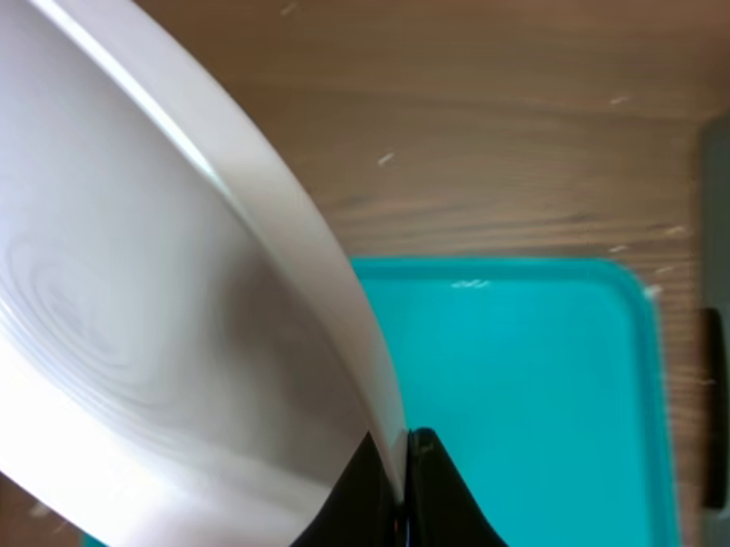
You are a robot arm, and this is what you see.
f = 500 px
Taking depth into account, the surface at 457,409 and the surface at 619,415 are 0.13m apart.
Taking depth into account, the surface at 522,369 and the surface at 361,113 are 0.25m apart.
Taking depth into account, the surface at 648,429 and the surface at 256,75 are 0.42m apart.
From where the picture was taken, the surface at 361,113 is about 0.41m away.
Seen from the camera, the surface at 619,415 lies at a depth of 0.37m.
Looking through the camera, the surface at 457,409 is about 0.37m away.
